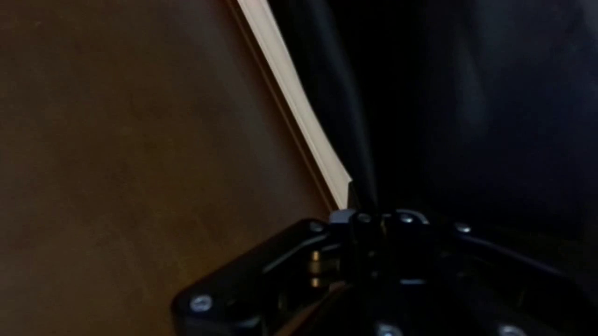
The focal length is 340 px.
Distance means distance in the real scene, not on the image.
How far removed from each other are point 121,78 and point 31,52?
0.266 feet

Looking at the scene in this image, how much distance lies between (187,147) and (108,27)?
0.159 meters

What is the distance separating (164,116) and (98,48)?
9.9cm

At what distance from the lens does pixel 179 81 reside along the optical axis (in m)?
0.402

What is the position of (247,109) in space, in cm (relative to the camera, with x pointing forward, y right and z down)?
(43.0, -6.7, -7.6)

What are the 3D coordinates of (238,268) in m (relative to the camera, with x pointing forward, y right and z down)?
(0.099, -0.018, 0.029)

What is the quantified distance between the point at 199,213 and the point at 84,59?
0.203 m

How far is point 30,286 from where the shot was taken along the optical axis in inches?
11.96

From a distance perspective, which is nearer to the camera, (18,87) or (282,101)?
(18,87)

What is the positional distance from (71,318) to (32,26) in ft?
0.951

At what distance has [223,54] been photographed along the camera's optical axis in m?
0.436

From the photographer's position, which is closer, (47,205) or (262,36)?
(47,205)

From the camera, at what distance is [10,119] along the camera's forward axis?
12.66 inches

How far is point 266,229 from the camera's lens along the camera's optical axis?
1.333 ft

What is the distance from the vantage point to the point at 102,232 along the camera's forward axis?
0.336m

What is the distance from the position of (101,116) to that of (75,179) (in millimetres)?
70

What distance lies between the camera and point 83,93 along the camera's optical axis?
353mm

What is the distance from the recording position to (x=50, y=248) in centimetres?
31.5

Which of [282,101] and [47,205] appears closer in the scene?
[47,205]

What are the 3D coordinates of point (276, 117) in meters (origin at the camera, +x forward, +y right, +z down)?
(0.444, -0.031, -0.068)

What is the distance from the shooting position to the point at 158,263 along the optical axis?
1.152ft
